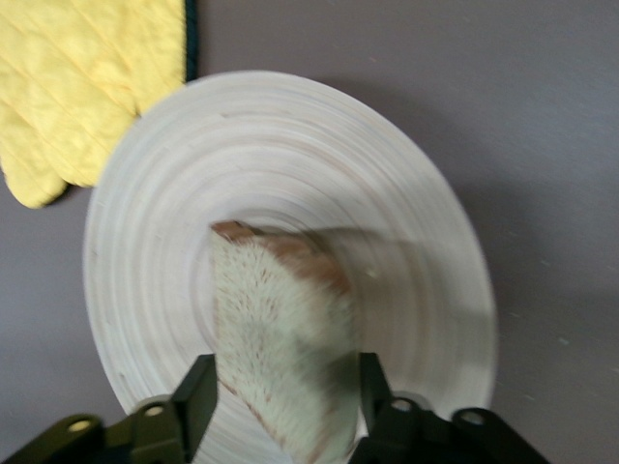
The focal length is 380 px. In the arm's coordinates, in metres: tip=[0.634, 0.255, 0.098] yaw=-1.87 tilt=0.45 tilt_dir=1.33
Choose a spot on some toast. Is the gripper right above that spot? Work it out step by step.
Toast: pixel (285, 330)
Where the gripper would land: (290, 366)
Error right in the picture ≈ -0.004 m
Error up in the picture ≈ 0.016 m
Picture right, in the arm's axes = (cos(yaw), sin(yaw)) = (cos(-1.87), sin(-1.87)) = (-0.295, -0.956)
Picture up, in the arm's axes = (-sin(yaw), cos(yaw)) = (0.956, -0.295)
Move = error right × picture right + error up × picture up = -0.004 × (-0.295, -0.956) + 0.016 × (0.956, -0.295) = (0.016, -0.001) m
Target = tip + move = (0.634, 0.255) + (0.016, -0.001) = (0.650, 0.254) m
Distance to move = √(0.016² + (-0.001)²) = 0.016 m
Lined up (within 0.02 m)? 0.016 < 0.02, so yes
